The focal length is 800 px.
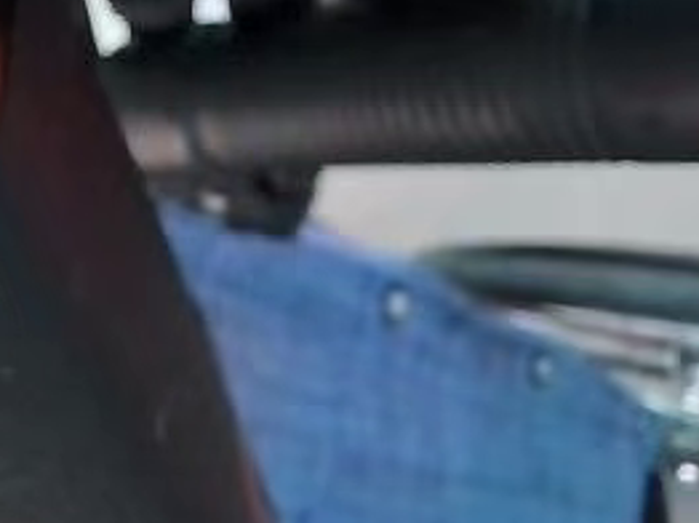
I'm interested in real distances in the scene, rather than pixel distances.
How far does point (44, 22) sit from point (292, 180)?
0.323ft

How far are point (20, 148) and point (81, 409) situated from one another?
0.024 meters

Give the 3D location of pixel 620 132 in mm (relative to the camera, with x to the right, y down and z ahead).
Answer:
(36, -18, 123)

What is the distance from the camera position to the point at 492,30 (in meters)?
0.126

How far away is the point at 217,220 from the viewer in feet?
0.560

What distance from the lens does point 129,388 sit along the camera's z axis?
6.9 cm

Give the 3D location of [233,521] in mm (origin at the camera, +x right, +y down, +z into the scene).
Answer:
(-12, 27, 85)

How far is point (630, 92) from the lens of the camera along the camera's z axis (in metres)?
0.119

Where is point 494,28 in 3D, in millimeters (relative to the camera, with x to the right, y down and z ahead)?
(21, -35, 126)

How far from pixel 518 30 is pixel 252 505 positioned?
78mm

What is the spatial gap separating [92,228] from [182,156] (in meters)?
0.085

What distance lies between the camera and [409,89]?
13.2 centimetres

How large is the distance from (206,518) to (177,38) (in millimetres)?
90

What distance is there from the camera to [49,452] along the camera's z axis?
0.067 meters

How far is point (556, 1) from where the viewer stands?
4.87 inches

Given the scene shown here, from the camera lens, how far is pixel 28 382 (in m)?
0.064

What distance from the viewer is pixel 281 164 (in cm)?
14.8
